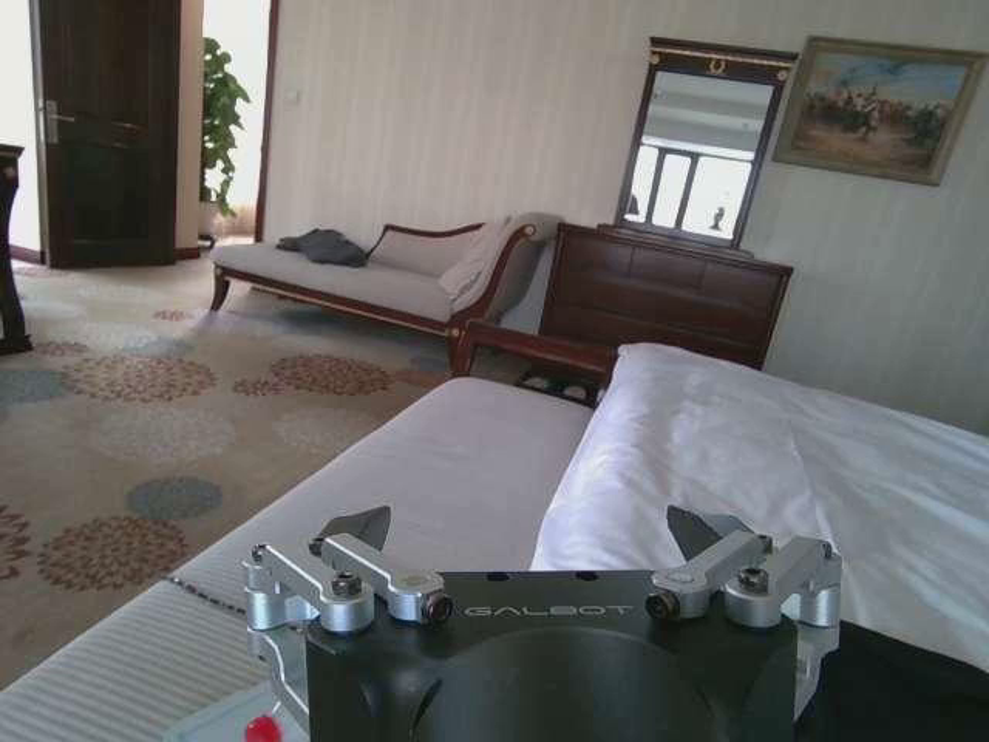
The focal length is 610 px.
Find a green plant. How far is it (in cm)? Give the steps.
Pixel: (221, 108)
Edges: (223, 214), (227, 51)
Apparent size = sqrt((227 - 223)**2 + (214 - 51)**2) = 163 px
Physical size ~ 127.8 cm
Depth = focal length * physical size / apparent size = 610 * 127.8 / 163 = 478.3 cm
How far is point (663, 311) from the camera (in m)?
3.095
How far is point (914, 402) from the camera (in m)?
3.288
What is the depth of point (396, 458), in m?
1.179
